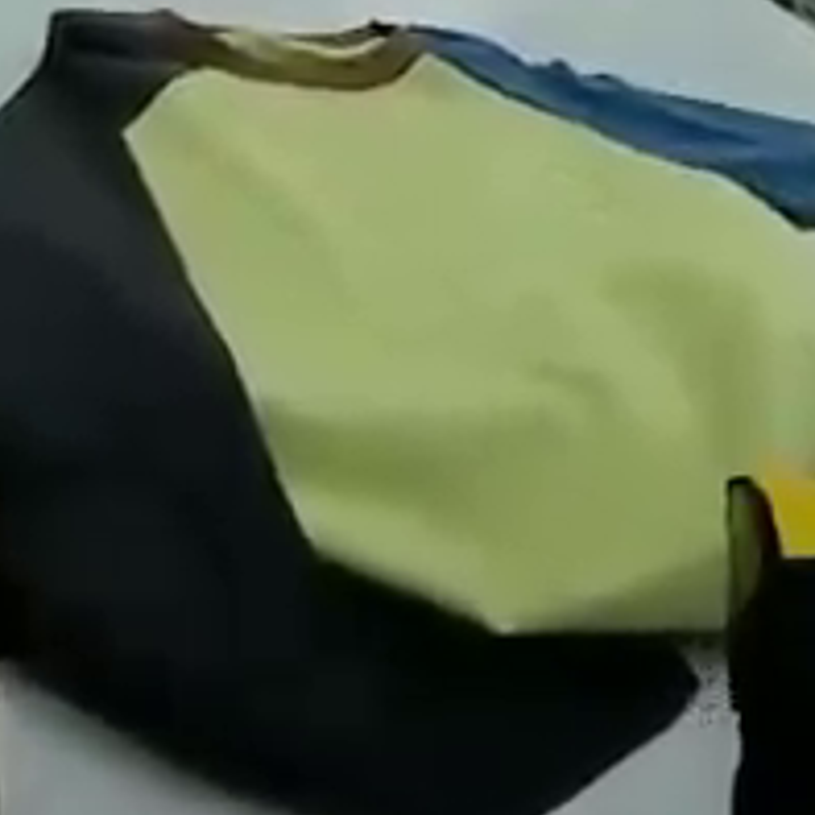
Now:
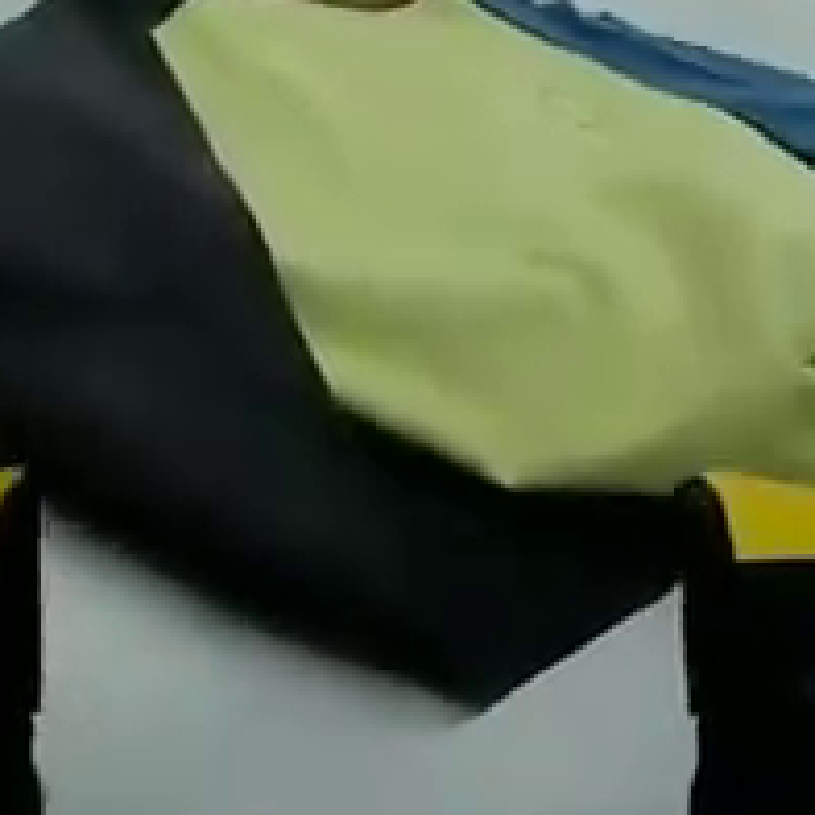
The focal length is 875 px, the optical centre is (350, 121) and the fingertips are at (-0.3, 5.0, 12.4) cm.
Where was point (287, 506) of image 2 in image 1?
[267, 673]
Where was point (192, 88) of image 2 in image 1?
[165, 198]
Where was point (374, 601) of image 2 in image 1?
[358, 767]
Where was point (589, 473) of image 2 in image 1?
[589, 614]
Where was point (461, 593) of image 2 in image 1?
[450, 752]
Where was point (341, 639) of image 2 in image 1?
[324, 803]
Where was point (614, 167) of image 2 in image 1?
[613, 257]
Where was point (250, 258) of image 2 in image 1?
[224, 395]
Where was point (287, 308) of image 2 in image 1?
[264, 450]
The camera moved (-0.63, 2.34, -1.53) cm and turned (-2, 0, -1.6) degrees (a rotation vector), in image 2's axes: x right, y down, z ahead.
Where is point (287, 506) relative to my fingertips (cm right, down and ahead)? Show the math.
Same point in image 1: (267, 673)
Lens distortion: too large to triangulate
Depth ≈ 16.0 cm
Right of the camera ≈ -1.2 cm
Down from the camera ≈ 7.6 cm
Offset = (right, down, depth) - fingertips = (-1.2, 7.6, 16.0) - (-0.3, 5.0, 12.4) = (-0.9, 2.6, 3.6) cm
If I closed now, would that point be between the fingertips? no
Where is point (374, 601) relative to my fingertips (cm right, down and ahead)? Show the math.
Same point in image 1: (358, 767)
Lens distortion: too large to triangulate
Depth ≈ 15.2 cm
Right of the camera ≈ 0.5 cm
Down from the camera ≈ 9.4 cm
Offset = (right, down, depth) - fingertips = (0.5, 9.4, 15.2) - (-0.3, 5.0, 12.4) = (0.8, 4.4, 2.8) cm
If I closed now, would that point be between the fingertips? no
